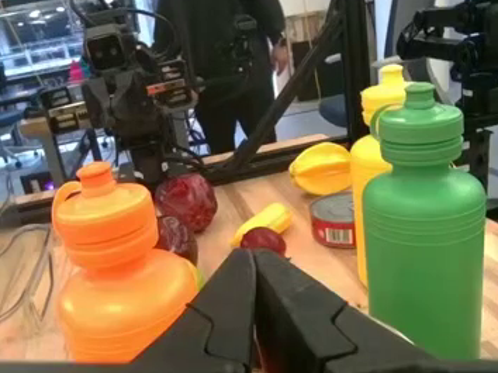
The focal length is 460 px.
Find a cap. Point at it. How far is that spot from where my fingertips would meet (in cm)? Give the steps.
Where the fingertips would meet: pixel (256, 268), depth ≈ 11.0 cm
Cap: pixel (381, 95), depth ≈ 35.1 cm
Ahead = object depth - fingertip depth = 35.1 - 11.0 = 24.1 cm
Right of the fingertips ≈ 12.0 cm
Down from the fingertips ≈ -9.2 cm
Total distance = sqrt(ahead^2 + right^2 + down^2) = sqrt(24.1^2 + 12.0^2 + (-9.2)^2) = 28.5 cm
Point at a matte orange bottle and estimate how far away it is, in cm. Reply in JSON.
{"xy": [131, 289], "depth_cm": 22.1}
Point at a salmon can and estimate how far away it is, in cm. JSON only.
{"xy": [331, 207], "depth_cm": 52.9}
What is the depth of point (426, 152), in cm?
26.1
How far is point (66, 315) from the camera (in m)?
0.225
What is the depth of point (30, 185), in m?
2.483
